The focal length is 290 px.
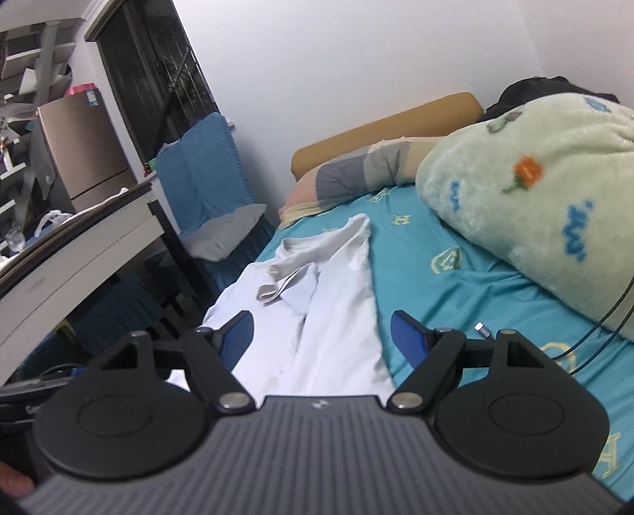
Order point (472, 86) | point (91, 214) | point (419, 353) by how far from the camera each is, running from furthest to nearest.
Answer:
point (472, 86)
point (91, 214)
point (419, 353)

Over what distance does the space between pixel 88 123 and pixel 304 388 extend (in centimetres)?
222.8

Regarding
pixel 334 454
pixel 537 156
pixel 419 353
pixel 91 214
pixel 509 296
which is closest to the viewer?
pixel 334 454

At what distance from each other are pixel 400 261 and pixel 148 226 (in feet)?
2.677

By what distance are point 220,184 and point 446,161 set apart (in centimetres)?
113.3

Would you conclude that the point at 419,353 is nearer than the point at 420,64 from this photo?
Yes

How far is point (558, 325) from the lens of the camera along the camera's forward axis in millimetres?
259

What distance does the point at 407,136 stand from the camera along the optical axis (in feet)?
3.419

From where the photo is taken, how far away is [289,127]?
1.312m

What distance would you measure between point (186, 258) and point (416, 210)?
2.650 ft

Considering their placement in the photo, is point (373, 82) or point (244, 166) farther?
point (244, 166)

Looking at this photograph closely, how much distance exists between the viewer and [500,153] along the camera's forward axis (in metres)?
0.333

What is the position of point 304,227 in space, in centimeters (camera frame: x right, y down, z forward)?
(-5.1, -5.5, 86.1)

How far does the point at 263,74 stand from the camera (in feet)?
3.978

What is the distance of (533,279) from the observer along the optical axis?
305 mm

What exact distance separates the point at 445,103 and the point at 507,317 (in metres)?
0.968

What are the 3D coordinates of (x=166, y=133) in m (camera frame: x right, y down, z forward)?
(-1.019, -0.744, 1.639)

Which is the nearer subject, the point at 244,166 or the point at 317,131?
the point at 317,131

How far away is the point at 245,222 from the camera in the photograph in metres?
1.196

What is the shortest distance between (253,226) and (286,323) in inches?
30.47

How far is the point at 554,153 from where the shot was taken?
25.7 cm

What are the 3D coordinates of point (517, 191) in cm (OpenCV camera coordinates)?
(24.2, -6.8, 30.3)

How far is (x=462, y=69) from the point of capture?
0.953 metres
